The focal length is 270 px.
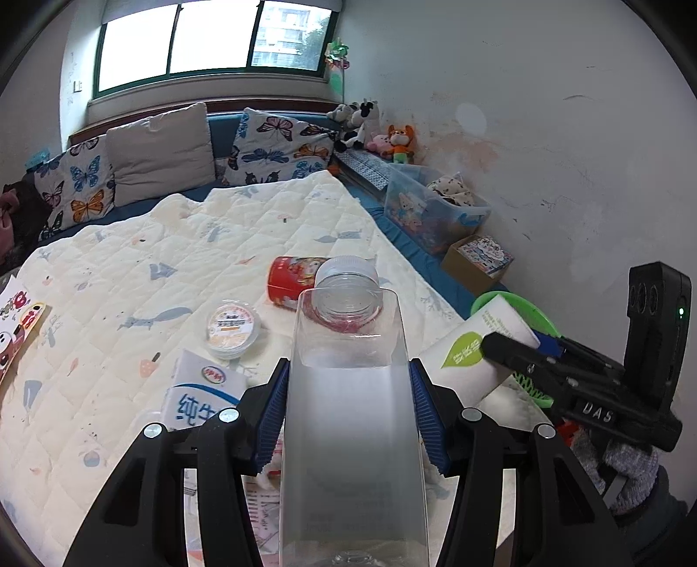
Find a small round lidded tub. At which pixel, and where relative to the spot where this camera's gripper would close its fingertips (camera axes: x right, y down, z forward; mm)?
(233, 325), offset (-117, -6, 129)

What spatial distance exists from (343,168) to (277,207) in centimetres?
121.3

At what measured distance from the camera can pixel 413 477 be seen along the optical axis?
0.080 m

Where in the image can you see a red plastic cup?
(296, 284)

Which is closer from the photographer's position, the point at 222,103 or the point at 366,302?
the point at 366,302

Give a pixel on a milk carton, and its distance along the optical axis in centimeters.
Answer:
(200, 393), 16.8 centimeters

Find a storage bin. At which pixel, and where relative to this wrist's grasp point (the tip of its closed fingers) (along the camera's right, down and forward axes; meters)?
[435,209], offset (0.348, -0.378, 0.846)

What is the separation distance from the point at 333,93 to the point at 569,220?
1.921 m

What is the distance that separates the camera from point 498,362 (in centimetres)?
15.2

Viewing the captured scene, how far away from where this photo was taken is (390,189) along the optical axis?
1.164 metres

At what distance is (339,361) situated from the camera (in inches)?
4.47

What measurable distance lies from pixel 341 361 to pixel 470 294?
95.7cm

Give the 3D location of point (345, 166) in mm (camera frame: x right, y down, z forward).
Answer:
(-10, -791, 1493)

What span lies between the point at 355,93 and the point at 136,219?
71.51 inches

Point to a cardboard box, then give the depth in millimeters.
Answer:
[478,257], 994 millimeters

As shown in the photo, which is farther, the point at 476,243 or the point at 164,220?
the point at 476,243

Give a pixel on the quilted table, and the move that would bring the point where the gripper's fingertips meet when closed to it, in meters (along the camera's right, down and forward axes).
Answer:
[130, 279], offset (-0.313, -0.060, 0.163)

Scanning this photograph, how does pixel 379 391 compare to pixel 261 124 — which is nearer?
pixel 379 391

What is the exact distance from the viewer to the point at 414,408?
0.327 ft

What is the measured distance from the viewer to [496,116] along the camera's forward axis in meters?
0.844

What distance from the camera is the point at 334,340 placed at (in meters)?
0.121

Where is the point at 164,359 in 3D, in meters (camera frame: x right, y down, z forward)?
(-0.197, 0.067, 0.234)

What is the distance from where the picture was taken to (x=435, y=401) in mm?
88
